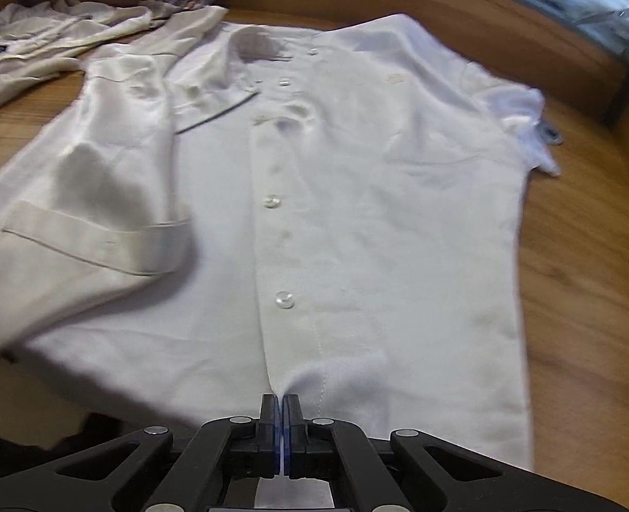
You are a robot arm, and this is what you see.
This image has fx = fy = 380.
Q: the spot at pixel 169,20 vs the spot at pixel 55,180, which is further away
A: The spot at pixel 169,20.
Q: Which lies at the greater depth: the spot at pixel 175,329 or the spot at pixel 568,149?
A: The spot at pixel 568,149.
Q: Check which of the spot at pixel 320,224 and the spot at pixel 153,14 is farther from the camera.
A: The spot at pixel 153,14.
